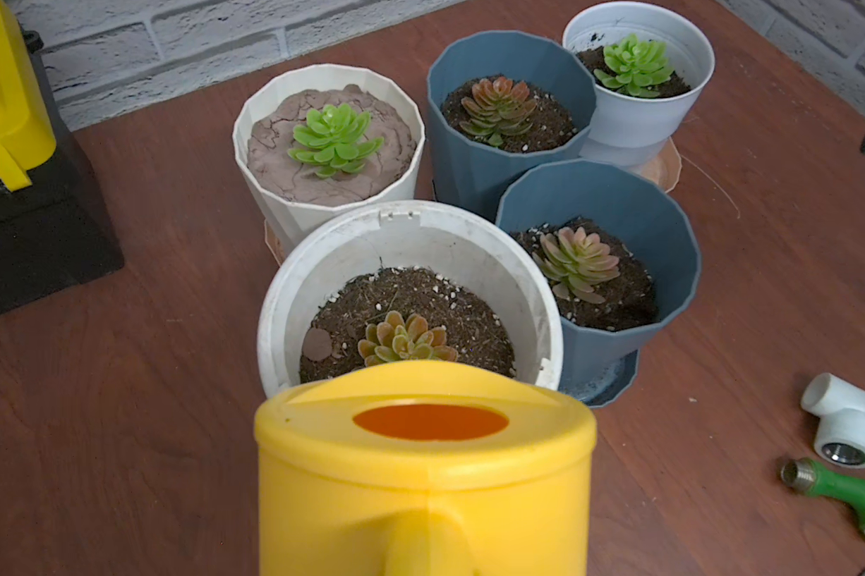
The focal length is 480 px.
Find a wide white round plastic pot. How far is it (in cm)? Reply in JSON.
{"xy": [294, 218], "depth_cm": 32.7}
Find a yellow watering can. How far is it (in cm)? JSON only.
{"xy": [421, 461], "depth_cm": 7.5}
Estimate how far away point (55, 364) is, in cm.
38.8
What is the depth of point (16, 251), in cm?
36.1
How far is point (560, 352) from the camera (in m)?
0.262
